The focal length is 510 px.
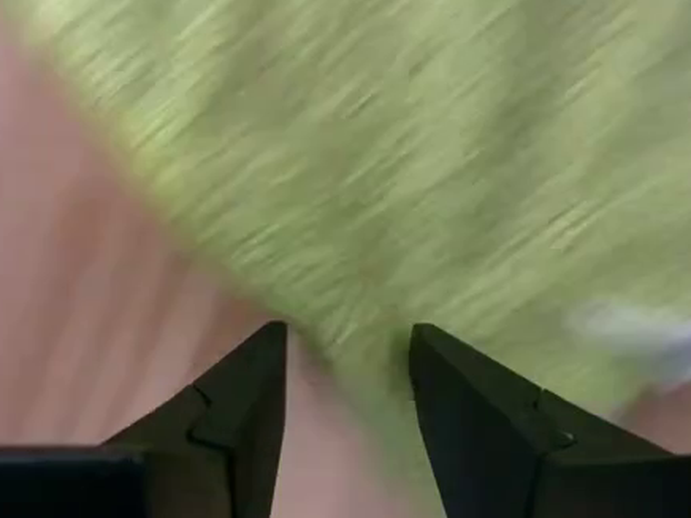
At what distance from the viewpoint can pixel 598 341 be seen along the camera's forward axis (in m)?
0.12

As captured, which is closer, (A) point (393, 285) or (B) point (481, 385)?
(B) point (481, 385)

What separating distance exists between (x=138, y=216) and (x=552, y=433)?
0.09 metres

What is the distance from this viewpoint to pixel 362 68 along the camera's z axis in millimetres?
107

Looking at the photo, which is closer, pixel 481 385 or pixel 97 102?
pixel 481 385

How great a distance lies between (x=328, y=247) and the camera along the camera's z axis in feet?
0.36

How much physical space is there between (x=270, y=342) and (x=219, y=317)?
0.03m

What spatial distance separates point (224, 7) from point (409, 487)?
0.376 feet

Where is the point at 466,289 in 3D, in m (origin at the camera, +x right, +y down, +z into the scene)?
(0.027, 0.007, 0.116)

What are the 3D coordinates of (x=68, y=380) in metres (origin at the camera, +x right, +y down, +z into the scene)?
(-0.065, 0.028, 0.115)

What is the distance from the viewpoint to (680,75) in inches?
4.42

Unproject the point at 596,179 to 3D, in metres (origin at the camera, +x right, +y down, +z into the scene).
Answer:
(0.054, -0.017, 0.114)

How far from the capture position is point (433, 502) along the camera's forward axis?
0.12 meters

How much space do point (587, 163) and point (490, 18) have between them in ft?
0.12

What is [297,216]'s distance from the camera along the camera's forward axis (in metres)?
0.11

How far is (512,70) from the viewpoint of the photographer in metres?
0.11

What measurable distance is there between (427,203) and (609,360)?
56 mm

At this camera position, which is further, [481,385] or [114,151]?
[114,151]

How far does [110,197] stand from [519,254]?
9.1 centimetres

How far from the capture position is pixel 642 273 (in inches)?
4.64

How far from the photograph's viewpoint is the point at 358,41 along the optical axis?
10.6 cm
